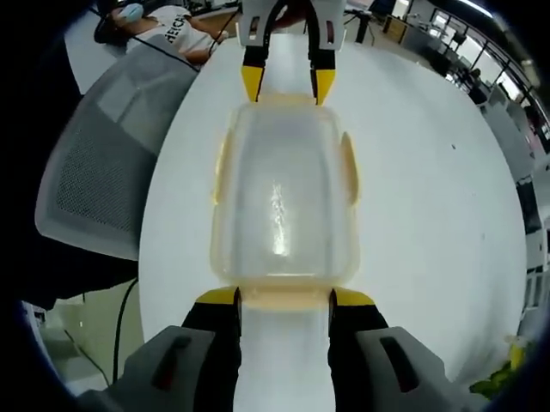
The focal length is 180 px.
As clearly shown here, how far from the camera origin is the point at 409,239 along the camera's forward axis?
19.5cm

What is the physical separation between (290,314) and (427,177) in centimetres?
28.7

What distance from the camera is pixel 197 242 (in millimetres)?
196

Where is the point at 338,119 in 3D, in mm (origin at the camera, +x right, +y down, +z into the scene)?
(88, -141, 252)

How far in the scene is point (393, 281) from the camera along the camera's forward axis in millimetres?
179

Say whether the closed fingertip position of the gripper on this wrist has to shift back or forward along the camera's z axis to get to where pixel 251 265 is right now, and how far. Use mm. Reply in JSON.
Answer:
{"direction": "forward", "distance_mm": 35}

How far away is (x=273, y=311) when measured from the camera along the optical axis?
0.172 metres

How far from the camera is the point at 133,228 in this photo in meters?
0.201

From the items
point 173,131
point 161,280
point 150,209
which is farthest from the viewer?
point 173,131

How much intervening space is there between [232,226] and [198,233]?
53mm

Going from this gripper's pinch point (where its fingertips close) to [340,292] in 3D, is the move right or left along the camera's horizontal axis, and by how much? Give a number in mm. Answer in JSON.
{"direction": "right", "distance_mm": 23}

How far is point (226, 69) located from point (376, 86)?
343 mm

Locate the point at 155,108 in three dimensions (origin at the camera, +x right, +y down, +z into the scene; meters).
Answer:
(-0.246, -0.197, 0.251)

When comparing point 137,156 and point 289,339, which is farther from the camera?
point 137,156

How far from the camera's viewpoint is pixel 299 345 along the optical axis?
0.521 ft

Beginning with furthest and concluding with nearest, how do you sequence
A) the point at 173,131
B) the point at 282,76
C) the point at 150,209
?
the point at 282,76
the point at 173,131
the point at 150,209

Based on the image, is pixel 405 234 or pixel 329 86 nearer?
pixel 329 86

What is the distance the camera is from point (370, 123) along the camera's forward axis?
0.836ft

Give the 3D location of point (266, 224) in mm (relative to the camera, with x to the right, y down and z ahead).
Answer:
(-15, 15, 180)

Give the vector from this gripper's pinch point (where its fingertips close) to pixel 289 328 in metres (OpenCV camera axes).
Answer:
(-0.004, 0.073, 0.038)

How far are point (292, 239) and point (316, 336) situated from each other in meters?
0.114

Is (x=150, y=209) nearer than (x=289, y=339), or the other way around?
(x=289, y=339)

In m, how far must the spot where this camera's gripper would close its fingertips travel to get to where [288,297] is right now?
0.017

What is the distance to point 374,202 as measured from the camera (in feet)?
0.691

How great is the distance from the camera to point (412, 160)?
9.19 inches

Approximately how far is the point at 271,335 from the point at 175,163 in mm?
261

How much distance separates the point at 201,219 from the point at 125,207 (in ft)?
0.451
